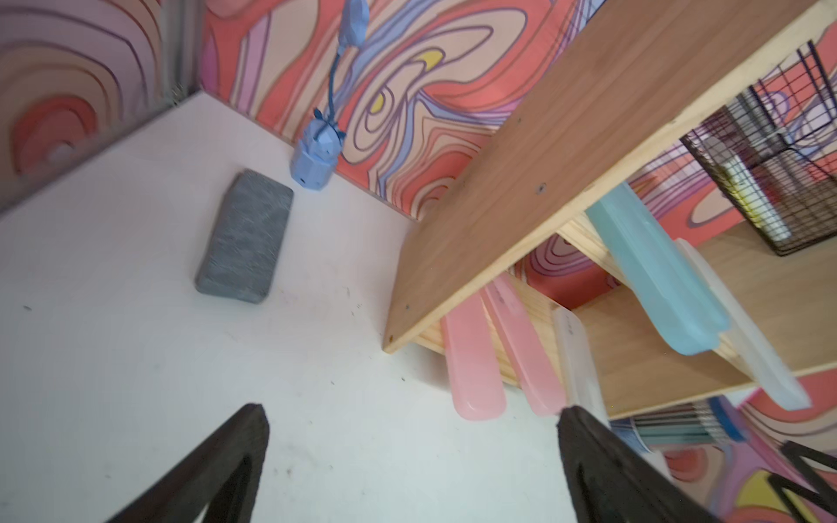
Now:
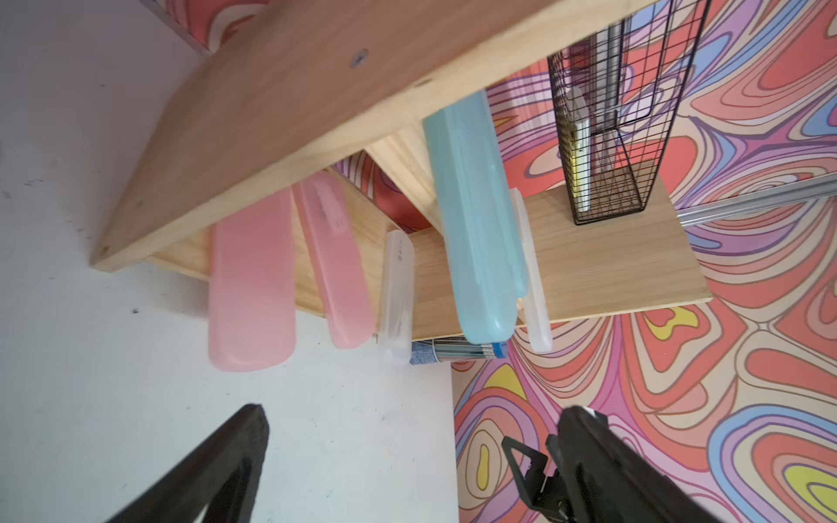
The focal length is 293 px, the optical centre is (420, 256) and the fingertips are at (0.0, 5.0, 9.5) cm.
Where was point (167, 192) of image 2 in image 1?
[427, 294]
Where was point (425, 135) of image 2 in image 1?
[588, 216]
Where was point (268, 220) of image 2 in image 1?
[471, 307]
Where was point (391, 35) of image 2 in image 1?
[558, 171]
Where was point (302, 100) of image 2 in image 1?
[509, 219]
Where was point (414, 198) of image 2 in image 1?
[593, 255]
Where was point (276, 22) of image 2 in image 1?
[468, 186]
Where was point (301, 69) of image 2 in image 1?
[501, 204]
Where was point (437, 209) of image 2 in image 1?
[611, 259]
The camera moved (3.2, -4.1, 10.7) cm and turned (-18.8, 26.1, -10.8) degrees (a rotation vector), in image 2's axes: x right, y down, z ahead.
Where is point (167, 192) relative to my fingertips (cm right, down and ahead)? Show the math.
Same point in image 1: (427, 294)
Lens distortion: small
Corrected for the turn = (427, 294) rotated by (18.8, -26.1, 10.8) degrees = (285, 181)
Disparity in x = 285 - 167 = 118 px
Pixels from centre = 285 - 420 = -135 px
Depth = (focal length * move right - pixels from centre * move ahead) / disparity = (293 * 3.2 - (-135) * 10.7) / 118 = (937.6 - (-1444.5)) / 118 = 2382.1 / 118 = 20.2 cm
Right of the camera ≈ -17.5 cm
Down from the camera ≈ -4.1 cm
Offset = (right, down, depth) - fingertips = (-17.5, -4.1, 20.2) - (0.0, 5.0, 9.5) = (-17.5, -9.1, 10.7) cm
Between the fingers? no
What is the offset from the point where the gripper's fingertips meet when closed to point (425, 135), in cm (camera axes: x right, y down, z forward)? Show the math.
Same point in image 1: (588, 216)
Lens distortion: small
Corrected for the turn = (588, 216) rotated by (18.8, -26.1, 10.8) degrees = (458, 142)
Disparity in x = 458 - 425 = 33 px
Pixels from centre = 458 - 420 = 38 px
Depth = (focal length * move right - pixels from centre * move ahead) / disparity = (293 * 3.2 - 38 * 10.7) / 33 = (937.6 - 406.6) / 33 = 531 / 33 = 16.1 cm
Right of the camera ≈ 0.3 cm
Down from the camera ≈ -6.3 cm
Offset = (right, down, depth) - fingertips = (0.3, -6.3, 16.1) - (0.0, 5.0, 9.5) = (0.3, -11.3, 6.6) cm
Between the fingers? no
